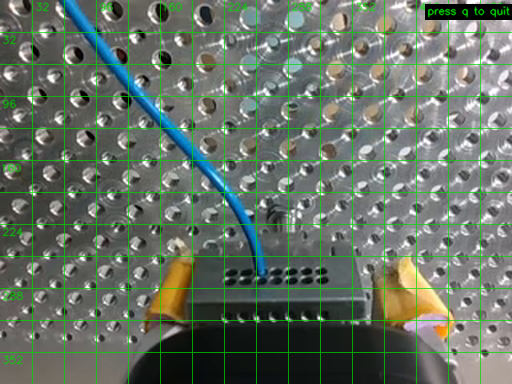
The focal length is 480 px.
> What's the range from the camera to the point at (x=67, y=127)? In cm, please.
roughly 24.4 cm
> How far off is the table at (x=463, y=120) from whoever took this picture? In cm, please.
roughly 23.3 cm
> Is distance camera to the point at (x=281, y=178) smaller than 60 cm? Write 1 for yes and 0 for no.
1
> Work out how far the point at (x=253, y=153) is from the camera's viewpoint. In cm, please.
roughly 24.6 cm
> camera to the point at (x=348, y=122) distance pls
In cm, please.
roughly 23.6 cm
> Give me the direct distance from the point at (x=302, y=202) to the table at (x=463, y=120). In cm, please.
roughly 9.0 cm
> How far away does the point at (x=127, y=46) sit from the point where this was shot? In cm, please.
roughly 22.6 cm
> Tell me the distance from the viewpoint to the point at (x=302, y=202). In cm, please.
roughly 25.8 cm
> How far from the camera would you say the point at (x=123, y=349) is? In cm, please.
roughly 30.9 cm
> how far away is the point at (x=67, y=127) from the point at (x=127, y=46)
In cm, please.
roughly 5.1 cm
